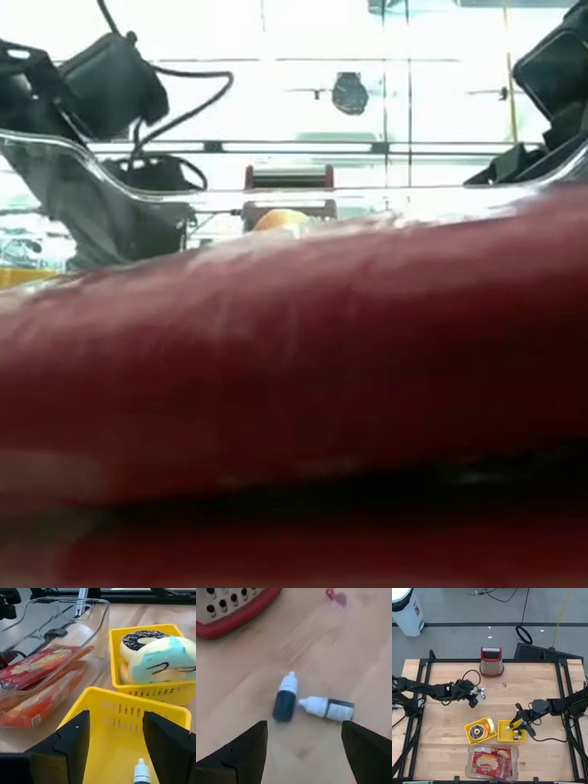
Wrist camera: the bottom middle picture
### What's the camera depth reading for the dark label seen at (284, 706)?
6.5 in

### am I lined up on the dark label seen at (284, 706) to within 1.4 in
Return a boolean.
True

